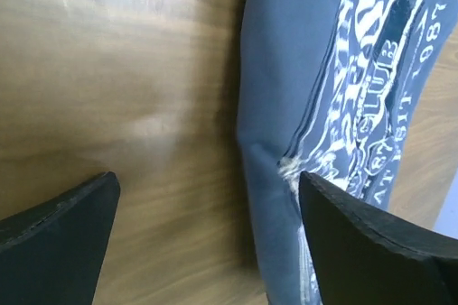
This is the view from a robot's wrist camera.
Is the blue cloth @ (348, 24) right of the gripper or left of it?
Right.
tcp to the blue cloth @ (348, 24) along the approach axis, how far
5.2 cm.
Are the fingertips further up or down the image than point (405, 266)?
Up.
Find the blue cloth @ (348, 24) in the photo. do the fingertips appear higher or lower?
Lower.
